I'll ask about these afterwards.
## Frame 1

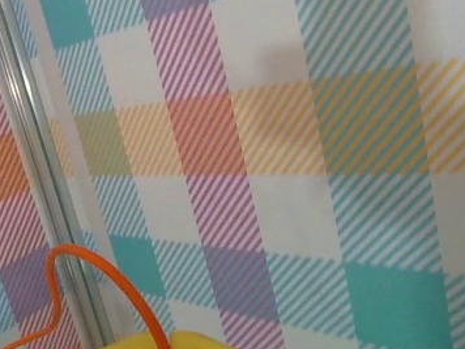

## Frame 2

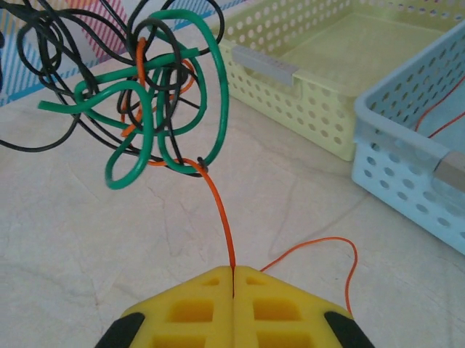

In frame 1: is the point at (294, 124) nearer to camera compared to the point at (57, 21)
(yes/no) yes
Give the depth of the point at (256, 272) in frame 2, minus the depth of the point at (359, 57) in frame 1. -34.0 centimetres
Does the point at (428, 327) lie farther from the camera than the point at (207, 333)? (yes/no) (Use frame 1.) no
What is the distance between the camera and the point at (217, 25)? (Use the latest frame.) about 32.1 centimetres
